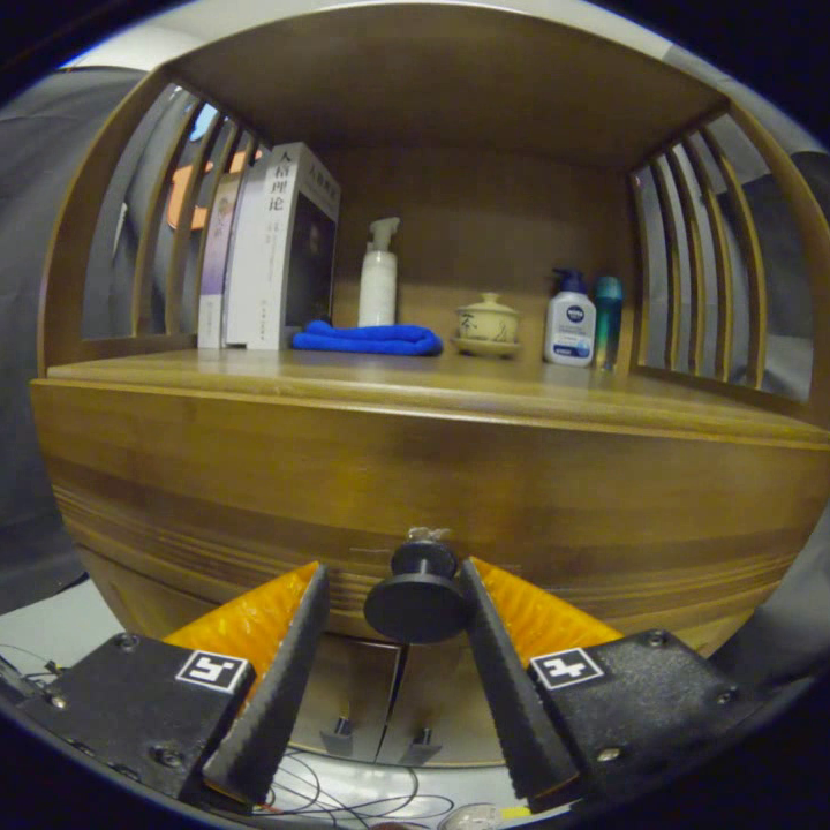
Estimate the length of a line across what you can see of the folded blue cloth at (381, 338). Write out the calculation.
Actual size ≈ 14.2 cm
Edges: (296, 334), (442, 342)
Apparent size = √((442 − 296)² + (342 − 334)²) = 146 px
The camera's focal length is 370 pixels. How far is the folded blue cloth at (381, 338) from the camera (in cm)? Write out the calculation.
Distance from the camera = focal length × actual size / apparent size = 370 × 14.2 / 146 = 36.0 cm
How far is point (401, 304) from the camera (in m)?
0.472
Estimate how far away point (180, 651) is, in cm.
6.2
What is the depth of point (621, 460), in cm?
13.4
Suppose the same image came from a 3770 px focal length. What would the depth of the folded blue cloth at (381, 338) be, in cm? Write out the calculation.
Distance from the camera = focal length × actual size / apparent size = 3770 × 14.2 / 146 = 366.7 cm
